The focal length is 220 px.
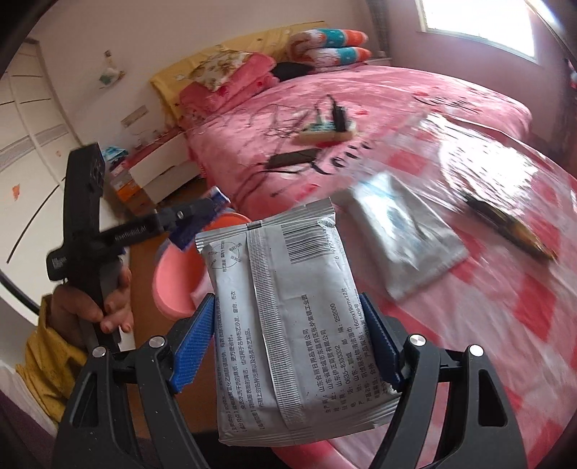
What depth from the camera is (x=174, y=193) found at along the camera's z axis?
1.688 metres

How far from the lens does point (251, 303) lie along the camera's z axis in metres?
0.107

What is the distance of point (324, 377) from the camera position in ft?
0.270

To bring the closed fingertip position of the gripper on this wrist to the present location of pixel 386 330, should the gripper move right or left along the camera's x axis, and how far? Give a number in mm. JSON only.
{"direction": "right", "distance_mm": 39}

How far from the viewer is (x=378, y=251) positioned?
0.174m

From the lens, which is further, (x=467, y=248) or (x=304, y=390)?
(x=467, y=248)

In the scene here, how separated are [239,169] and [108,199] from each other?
162.3cm

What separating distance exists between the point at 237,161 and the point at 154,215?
55.1 centimetres

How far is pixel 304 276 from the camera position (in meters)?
0.114

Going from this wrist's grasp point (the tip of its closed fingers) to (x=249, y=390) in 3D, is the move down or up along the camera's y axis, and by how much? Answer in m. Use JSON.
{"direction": "down", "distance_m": 0.031}

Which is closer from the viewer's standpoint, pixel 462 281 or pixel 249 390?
pixel 249 390

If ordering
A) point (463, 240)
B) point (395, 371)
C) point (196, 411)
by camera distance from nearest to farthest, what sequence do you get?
point (395, 371) → point (463, 240) → point (196, 411)

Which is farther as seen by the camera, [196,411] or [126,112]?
[126,112]

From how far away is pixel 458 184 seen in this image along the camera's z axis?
217 mm

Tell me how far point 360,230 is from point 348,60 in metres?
2.088

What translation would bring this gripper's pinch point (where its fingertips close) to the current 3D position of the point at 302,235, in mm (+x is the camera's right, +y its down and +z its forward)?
(6, -38, 1)

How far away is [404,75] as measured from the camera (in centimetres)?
105.1

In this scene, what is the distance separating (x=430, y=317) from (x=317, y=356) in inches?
4.34

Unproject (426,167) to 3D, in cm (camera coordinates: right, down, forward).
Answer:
(18.7, -9.9, 25.3)

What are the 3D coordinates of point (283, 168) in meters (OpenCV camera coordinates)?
(-0.018, -0.172, 0.526)

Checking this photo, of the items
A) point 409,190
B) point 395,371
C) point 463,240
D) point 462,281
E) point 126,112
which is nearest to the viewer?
point 395,371

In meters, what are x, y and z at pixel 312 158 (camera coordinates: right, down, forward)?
(0.055, -0.202, 0.528)

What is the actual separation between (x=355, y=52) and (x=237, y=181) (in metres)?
1.906

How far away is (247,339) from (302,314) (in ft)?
0.093

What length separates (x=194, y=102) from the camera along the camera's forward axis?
50.32 inches

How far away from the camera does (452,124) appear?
12.35 inches

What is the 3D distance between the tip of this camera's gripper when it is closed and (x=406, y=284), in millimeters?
97
